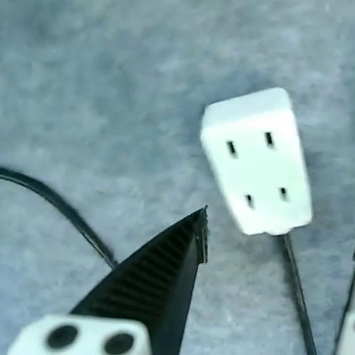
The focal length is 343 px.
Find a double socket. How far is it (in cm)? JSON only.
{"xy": [257, 161], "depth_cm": 11.6}
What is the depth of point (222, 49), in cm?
10.9
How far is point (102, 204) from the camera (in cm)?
14.5
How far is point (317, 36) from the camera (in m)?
0.106
